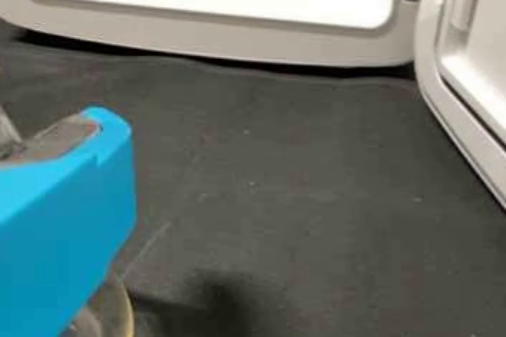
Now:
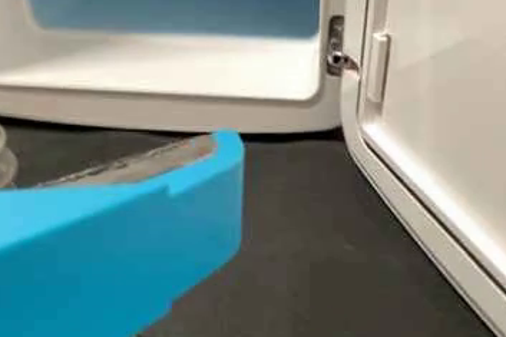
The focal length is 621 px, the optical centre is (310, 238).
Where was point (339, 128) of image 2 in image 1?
[411, 62]
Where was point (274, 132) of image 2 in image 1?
[334, 65]
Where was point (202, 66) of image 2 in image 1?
out of view
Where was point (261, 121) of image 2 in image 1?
[321, 50]
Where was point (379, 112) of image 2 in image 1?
[463, 43]
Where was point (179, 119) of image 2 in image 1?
[231, 45]
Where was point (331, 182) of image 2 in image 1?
[398, 124]
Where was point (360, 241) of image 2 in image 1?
[429, 192]
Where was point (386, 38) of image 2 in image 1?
out of view
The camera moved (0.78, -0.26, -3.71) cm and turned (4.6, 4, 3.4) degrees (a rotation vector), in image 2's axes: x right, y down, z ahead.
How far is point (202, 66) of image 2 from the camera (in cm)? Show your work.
In image 1: out of view, so can't triangulate
Depth ≈ 42.6 cm
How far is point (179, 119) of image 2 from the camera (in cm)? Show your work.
In image 1: (231, 45)
Lens distortion: small
Corrected for the turn = (231, 45) rotated by (-4.6, -4, -3.4) degrees = (179, 103)
Disparity in y = 103 - 119 = -16 px
Pixels from centre = 103 - 238 = -135 px
Depth = (focal length · move down - pixels from centre · move ahead) / disparity = (621 · (-0.26) - (-135) · (-3.71)) / (-16) = (-161.46 - 500.85) / (-16) = -662.31 / (-16) = 41.4 cm
